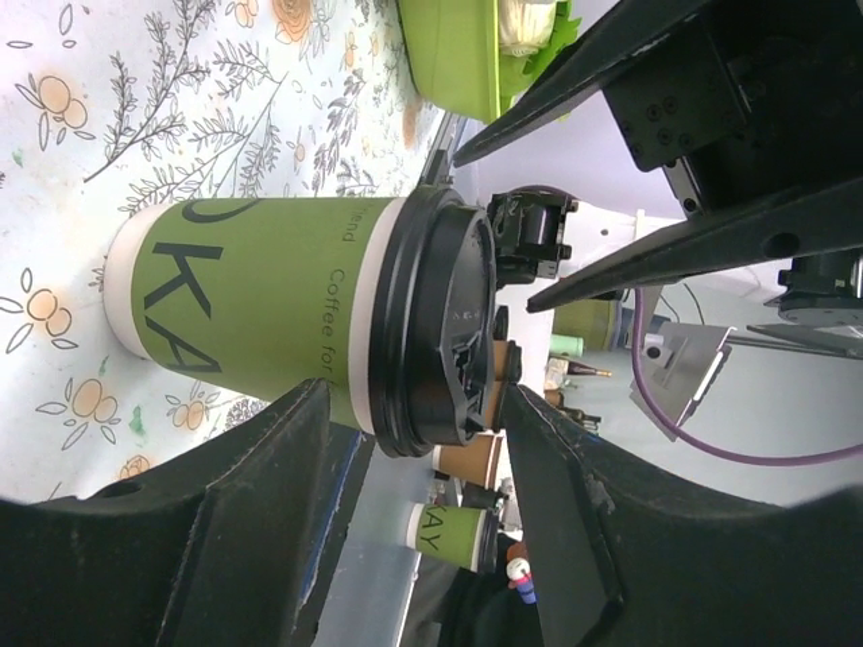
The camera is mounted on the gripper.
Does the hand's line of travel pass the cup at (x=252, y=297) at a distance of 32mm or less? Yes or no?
no
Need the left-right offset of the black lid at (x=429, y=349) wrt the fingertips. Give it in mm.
4mm right
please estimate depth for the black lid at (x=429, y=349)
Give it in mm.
142mm
